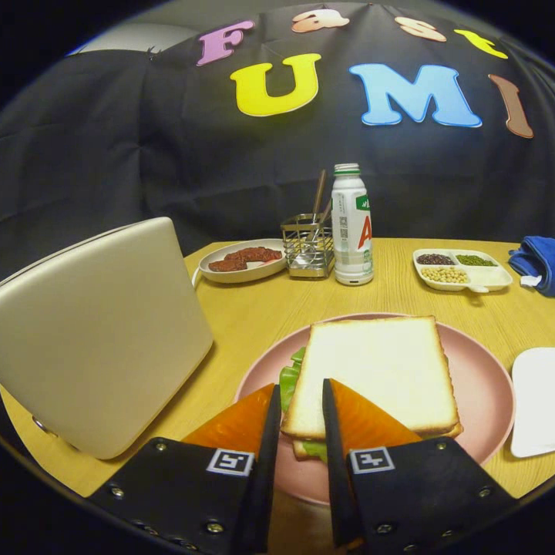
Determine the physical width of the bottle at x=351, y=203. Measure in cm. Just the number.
5.6
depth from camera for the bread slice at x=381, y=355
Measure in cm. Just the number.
17.6
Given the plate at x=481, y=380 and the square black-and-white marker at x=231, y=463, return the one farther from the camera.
plate
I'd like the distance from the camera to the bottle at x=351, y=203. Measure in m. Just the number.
0.335
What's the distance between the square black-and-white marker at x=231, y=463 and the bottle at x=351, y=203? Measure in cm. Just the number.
35.3
